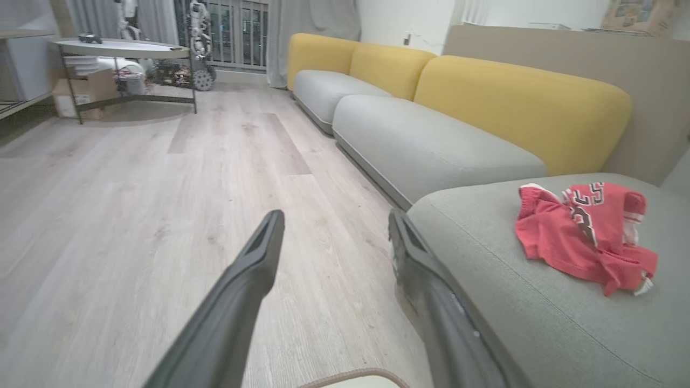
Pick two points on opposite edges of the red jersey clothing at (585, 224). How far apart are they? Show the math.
True size ~ 17.2 cm
Edges: (585, 184), (587, 281)
Apparent size = sqrt((587 - 585)**2 + (281 - 184)**2) = 97 px
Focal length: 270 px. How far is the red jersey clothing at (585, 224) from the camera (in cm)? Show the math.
Depth = focal length * true size / apparent size = 270 * 17.2 / 97 = 47.9 cm
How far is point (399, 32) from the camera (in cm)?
258.8
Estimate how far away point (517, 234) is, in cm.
50.9
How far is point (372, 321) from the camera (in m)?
0.71
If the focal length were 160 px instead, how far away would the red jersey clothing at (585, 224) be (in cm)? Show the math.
Depth = focal length * true size / apparent size = 160 * 17.2 / 97 = 28.4 cm
